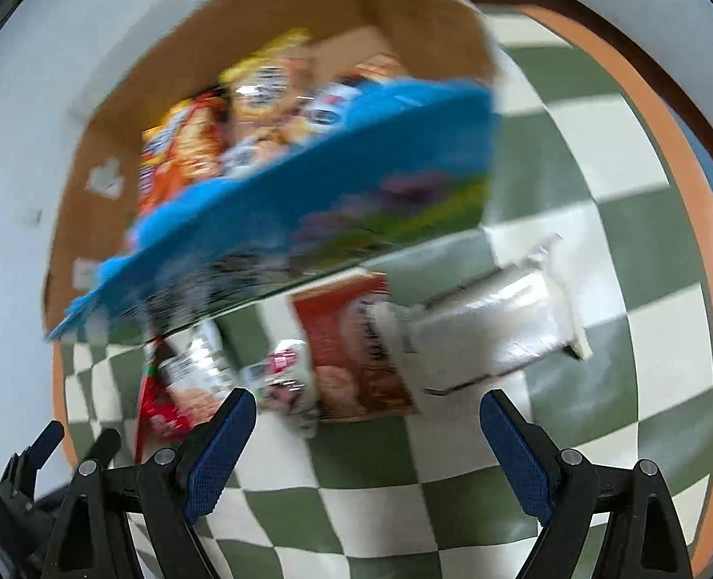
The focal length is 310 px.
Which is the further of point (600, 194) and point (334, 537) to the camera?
point (334, 537)

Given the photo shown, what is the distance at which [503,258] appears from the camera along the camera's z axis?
0.170 metres

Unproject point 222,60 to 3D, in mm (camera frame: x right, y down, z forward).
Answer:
(-139, -237, 230)

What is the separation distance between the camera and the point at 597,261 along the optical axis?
0.150 metres

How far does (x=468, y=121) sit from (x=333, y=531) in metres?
0.278

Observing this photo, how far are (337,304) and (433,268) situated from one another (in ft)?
0.211

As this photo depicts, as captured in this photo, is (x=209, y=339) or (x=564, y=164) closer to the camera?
(x=564, y=164)

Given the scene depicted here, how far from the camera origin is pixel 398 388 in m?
0.182

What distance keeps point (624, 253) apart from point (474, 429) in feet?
0.499

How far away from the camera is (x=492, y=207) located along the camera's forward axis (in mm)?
175

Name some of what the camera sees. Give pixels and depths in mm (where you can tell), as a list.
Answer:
- brown cookie pack (348, 347): 191 mm
- box (119, 134)
- clear white pack (498, 318)

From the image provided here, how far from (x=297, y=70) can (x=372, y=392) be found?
0.830 ft

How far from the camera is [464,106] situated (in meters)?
0.083

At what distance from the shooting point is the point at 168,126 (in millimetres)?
246

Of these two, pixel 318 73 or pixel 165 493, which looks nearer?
pixel 165 493

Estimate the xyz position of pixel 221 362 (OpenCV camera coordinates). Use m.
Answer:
(-0.101, 0.053, 0.210)

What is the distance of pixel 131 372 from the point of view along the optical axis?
258 millimetres

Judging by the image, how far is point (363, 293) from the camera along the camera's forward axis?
0.628 ft
